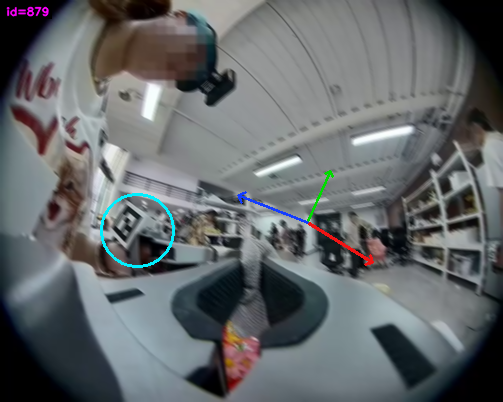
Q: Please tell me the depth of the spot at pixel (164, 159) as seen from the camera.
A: 2.77 meters
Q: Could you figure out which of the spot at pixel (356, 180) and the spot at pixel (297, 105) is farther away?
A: the spot at pixel (356, 180)
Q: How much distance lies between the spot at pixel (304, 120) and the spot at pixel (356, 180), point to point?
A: 3.47 meters
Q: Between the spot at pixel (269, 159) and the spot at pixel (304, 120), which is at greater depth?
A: the spot at pixel (269, 159)
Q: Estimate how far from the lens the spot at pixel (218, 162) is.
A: 3.23 meters
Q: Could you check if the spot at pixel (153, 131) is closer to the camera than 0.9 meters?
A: no
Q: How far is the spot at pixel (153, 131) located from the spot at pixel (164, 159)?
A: 0.98 meters
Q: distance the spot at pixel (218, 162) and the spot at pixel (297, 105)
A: 2.45 meters
